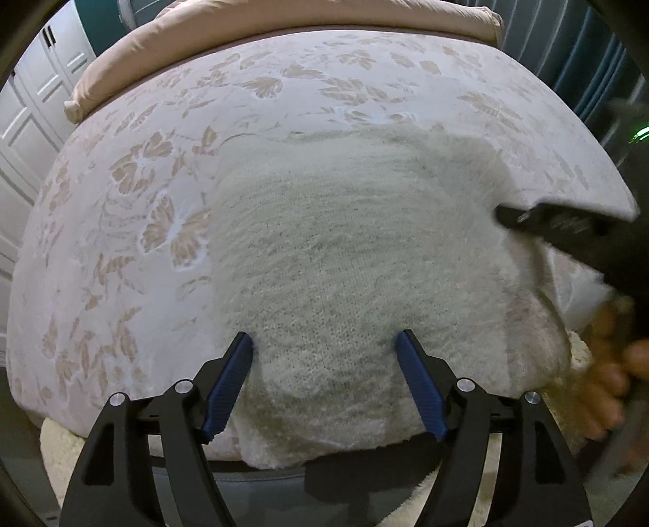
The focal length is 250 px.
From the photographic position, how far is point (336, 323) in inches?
4.66

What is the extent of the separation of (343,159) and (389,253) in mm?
76

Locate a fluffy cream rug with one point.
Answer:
[61, 454]

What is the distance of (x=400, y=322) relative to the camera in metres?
0.120

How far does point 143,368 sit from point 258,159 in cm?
20.3

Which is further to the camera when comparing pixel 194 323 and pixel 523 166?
pixel 523 166

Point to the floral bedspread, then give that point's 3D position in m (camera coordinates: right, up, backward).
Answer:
(134, 251), at (-0.207, 0.022, -0.212)

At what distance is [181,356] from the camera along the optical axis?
0.174m

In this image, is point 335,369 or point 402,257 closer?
point 335,369

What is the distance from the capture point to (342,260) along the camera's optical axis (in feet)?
0.423

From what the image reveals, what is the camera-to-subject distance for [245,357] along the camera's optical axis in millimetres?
106

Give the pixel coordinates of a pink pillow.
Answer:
(283, 24)

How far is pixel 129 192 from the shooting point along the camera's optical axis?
0.813ft

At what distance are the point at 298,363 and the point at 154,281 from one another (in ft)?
0.580

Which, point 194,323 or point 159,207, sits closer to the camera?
point 194,323

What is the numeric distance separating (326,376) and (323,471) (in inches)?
4.38

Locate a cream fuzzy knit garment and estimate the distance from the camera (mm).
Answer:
(357,275), 127 mm

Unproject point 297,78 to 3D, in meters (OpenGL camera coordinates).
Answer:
(-0.048, 0.323, -0.325)

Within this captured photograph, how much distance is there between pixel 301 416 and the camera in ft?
0.358

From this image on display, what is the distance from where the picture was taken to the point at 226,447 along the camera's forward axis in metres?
0.153

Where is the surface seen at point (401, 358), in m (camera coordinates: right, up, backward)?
(0.035, -0.039, -0.107)
